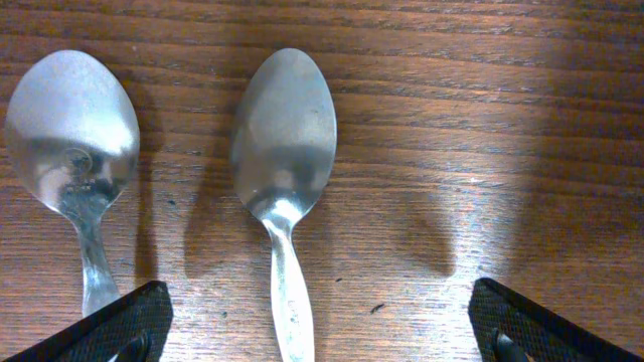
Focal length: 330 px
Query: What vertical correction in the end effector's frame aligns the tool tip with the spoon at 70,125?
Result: It's 5.0 cm up.
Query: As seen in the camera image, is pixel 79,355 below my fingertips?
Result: Yes.
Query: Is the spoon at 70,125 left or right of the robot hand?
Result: Left!
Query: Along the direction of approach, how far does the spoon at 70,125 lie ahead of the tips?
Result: Close to 0.7 cm.
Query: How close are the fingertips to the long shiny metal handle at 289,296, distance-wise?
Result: About 0.9 cm straight-line.
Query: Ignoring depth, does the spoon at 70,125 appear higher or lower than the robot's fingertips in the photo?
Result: In the photo, the spoon at 70,125 appears higher than the robot's fingertips.
